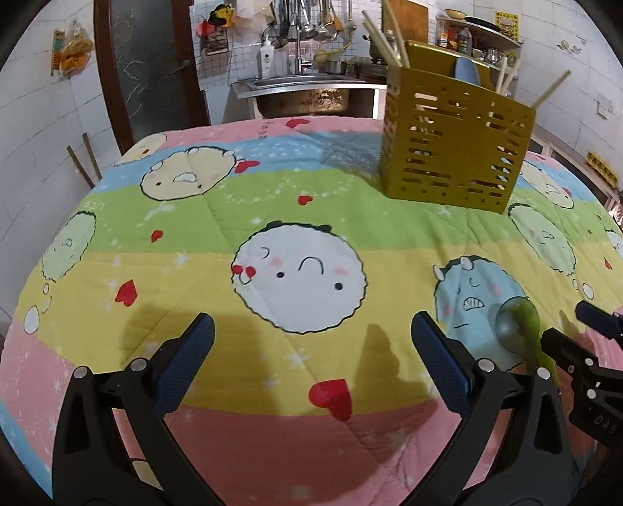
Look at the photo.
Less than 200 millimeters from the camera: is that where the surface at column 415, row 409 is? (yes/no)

Yes.

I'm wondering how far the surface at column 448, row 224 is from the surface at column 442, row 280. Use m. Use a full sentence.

Going straight from the surface at column 442, row 280 to the surface at column 448, row 224 covers 0.070 meters.

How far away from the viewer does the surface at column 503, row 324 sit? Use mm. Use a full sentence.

The depth of the surface at column 503, row 324 is 124 millimeters.

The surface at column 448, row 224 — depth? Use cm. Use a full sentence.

The distance between the lens and the surface at column 448, row 224 is 19.8 centimeters.

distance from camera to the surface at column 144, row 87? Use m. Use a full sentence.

Measured from the camera, the surface at column 144, row 87 is 0.932 meters away.

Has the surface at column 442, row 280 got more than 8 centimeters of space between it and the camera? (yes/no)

Yes.

